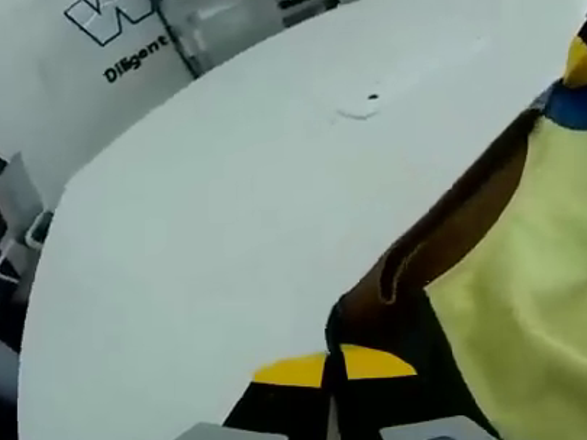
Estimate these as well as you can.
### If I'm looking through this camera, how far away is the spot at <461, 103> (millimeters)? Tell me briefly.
The estimated depth of the spot at <461, 103> from the camera is 214 mm.

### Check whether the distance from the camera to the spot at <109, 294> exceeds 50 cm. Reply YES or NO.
NO

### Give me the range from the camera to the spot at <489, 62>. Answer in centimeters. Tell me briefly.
From the viewpoint of this photo, the spot at <489, 62> is 24.5 cm away.

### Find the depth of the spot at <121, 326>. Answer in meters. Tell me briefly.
The spot at <121, 326> appears at a camera distance of 0.196 m.

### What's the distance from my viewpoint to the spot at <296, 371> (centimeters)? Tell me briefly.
The spot at <296, 371> sits 9.0 cm from the camera.

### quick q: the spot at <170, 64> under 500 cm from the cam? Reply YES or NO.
YES

